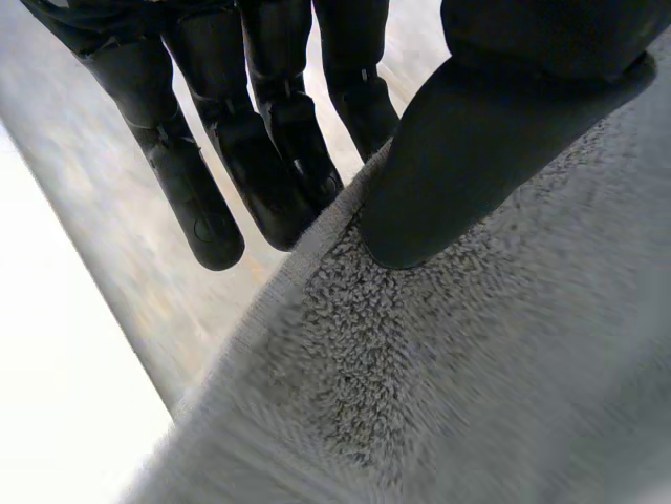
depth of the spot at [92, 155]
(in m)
0.716 metres
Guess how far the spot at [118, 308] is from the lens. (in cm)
65.6 centimetres
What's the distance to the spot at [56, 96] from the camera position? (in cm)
75.5 centimetres
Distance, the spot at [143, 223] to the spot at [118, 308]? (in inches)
5.6 inches
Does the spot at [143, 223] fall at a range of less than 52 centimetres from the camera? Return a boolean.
false
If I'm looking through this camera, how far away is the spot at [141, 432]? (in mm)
570 millimetres
